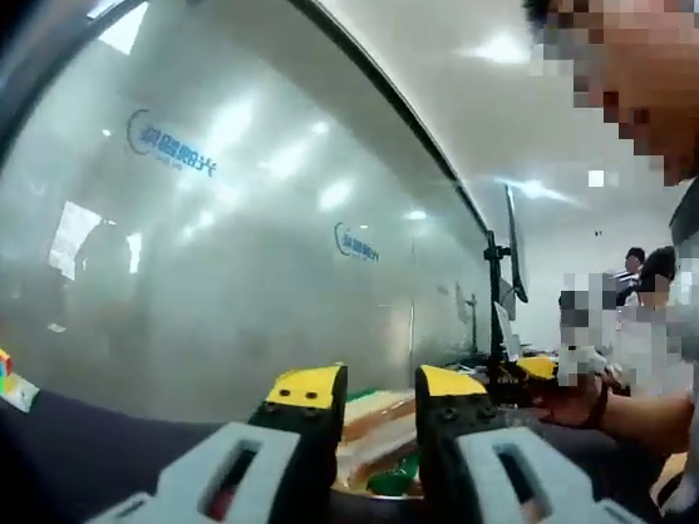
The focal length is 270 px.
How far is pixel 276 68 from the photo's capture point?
69.9 centimetres

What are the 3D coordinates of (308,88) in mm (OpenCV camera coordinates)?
(-167, -634, 815)

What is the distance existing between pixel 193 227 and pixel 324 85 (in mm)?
797

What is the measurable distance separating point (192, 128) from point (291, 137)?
323mm

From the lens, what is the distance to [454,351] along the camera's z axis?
155.4 cm

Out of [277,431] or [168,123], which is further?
[168,123]

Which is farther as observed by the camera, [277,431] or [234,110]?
[234,110]

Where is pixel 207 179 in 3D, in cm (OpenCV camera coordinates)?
(-31.5, -17.7, 50.3)

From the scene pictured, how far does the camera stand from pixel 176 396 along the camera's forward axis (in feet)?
1.220

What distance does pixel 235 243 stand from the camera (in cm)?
54.4

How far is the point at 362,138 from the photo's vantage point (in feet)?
3.437

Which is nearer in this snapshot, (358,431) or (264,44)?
(358,431)

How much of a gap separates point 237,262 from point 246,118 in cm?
38.7

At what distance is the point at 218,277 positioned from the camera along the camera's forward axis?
0.503 m

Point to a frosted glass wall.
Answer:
[217,278]

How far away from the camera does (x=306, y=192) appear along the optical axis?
750mm

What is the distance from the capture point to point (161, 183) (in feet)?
1.360

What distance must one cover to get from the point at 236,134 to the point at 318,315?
52.3 cm
